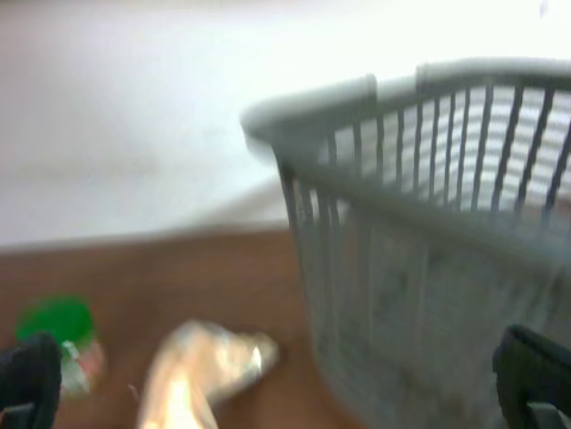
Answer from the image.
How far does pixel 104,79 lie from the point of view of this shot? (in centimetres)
Estimated at 57 centimetres.

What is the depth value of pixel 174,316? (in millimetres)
Depth: 498 millimetres.

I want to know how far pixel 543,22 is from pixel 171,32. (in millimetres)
They're about 563 millimetres apart.

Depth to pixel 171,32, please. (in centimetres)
It's roughly 55 centimetres from the lens.

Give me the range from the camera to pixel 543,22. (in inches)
Somewhere near 23 inches.

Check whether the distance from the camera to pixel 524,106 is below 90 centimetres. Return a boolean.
true

